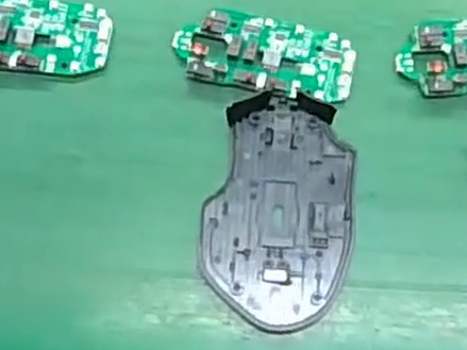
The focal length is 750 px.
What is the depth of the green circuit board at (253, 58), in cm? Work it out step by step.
Endpoints: (172, 39), (355, 70)
Real size ≈ 10.2 cm
Apparent size = √((355 - 172)² + (70 - 39)²) = 186 px
Depth = focal length × real size / apparent size = 750 × 10.2 / 186 = 41.1 cm
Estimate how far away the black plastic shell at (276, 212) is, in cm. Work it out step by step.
Endpoints: (305, 95), (257, 330)
Real size ≈ 12.0 cm
Apparent size = √((305 - 257)² + (330 - 95)²) = 240 px
Depth = focal length × real size / apparent size = 750 × 12.0 / 240 = 37.5 cm
